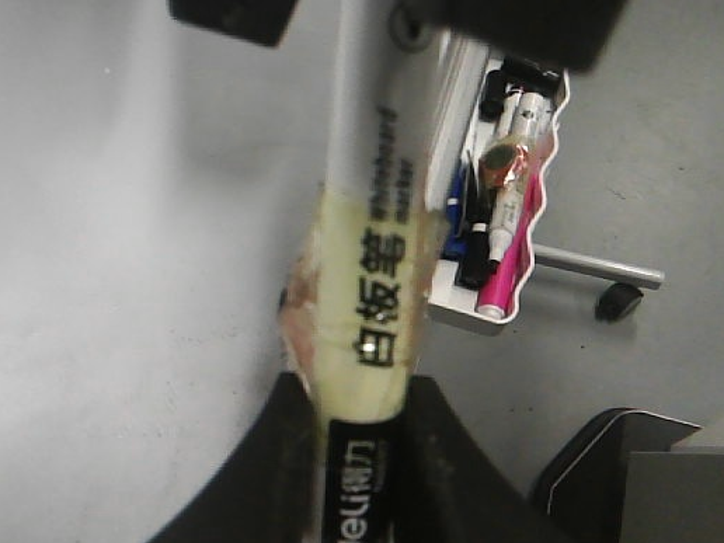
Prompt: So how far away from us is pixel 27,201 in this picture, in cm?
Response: about 15.7 centimetres

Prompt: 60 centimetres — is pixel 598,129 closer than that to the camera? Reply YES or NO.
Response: NO

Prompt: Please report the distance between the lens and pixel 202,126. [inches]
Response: about 7.4 inches

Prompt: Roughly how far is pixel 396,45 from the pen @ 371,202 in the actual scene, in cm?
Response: about 2.0 centimetres

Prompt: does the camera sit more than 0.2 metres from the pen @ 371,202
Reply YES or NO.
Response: NO

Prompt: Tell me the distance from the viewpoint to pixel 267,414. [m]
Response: about 0.098 metres

